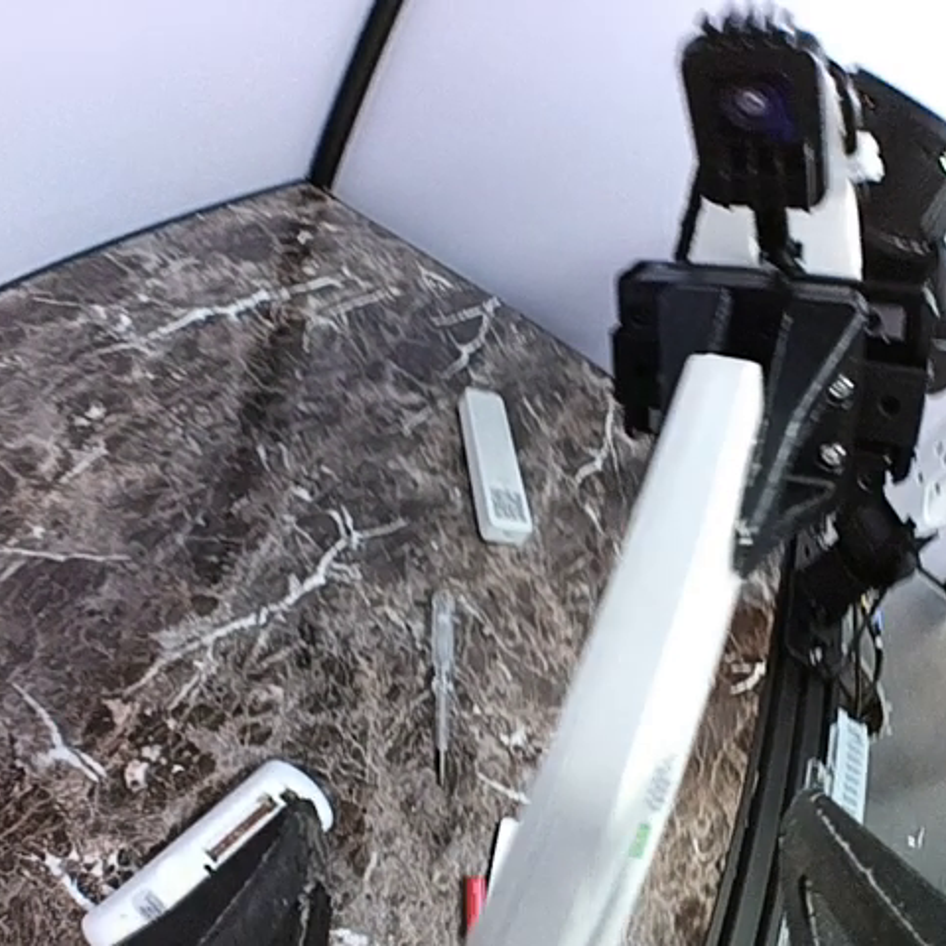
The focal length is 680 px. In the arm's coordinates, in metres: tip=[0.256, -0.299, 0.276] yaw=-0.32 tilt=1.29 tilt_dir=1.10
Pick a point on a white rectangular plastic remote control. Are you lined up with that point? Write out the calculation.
White rectangular plastic remote control: at (503, 511)
Where the gripper would land if it went straight down: (555, 835)
Offset right in the image ≈ 0.086 m (measured in the arm's xy plane; from this camera angle, the point appears left of the landing spot)
Offset up in the image ≈ 0.319 m
Image right, in the arm's axes = (cos(yaw), sin(yaw)) = (cos(-0.32), sin(-0.32)) = (0.949, -0.315)
Image up, in the arm's axes = (-sin(yaw), cos(yaw)) = (0.315, 0.949)
Move = offset right × image right + offset up × image up = 0.086 × (0.949, -0.315) + 0.319 × (0.315, 0.949) = (0.182, 0.276) m
New position = tip + move = (0.256, -0.299) + (0.182, 0.276) = (0.438, -0.023) m
Distance to move = √(0.182² + 0.276²) = 0.331 m
Lined up (within 0.02 m)? 0.331 ≥ 0.02, so no
